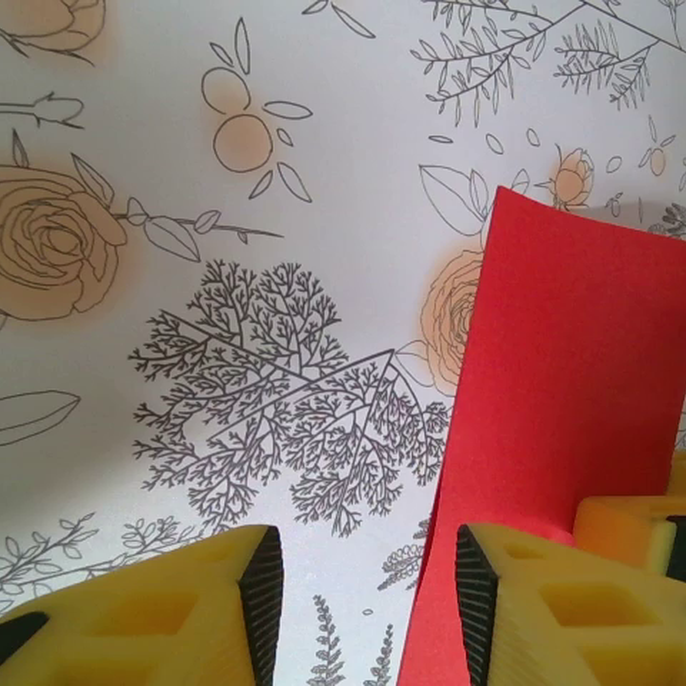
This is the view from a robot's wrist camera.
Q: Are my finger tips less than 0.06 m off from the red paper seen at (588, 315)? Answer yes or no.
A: No.
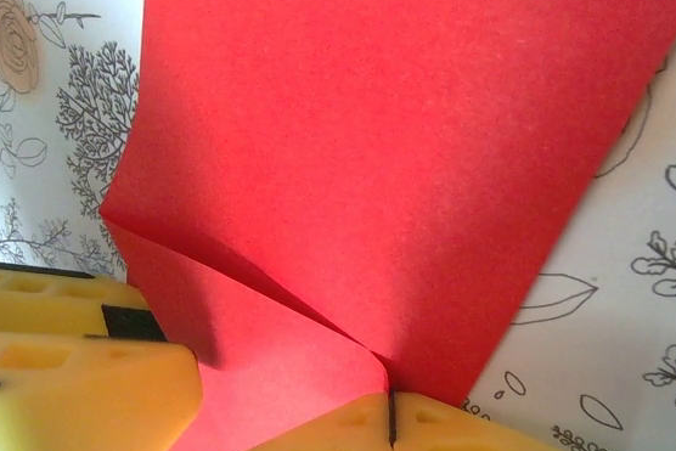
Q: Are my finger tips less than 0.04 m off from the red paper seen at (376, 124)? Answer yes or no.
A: No.
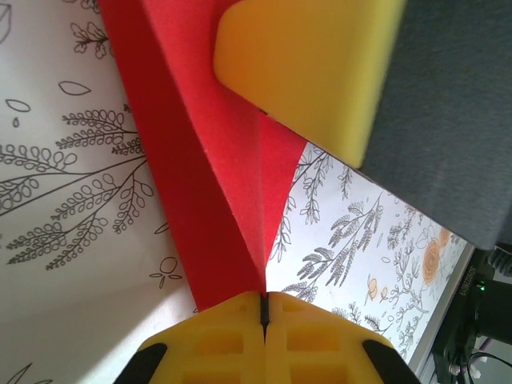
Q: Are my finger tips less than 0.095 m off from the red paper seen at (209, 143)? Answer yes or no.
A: Yes.
